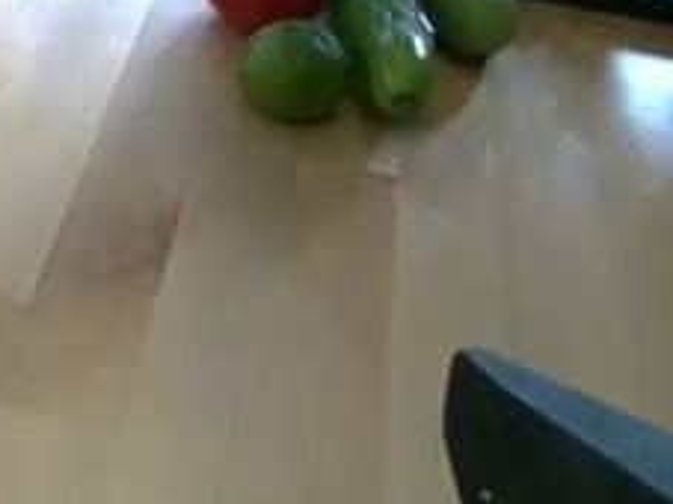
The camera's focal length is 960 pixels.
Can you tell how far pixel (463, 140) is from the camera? Around 496 millimeters.
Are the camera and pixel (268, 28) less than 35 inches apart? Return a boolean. True
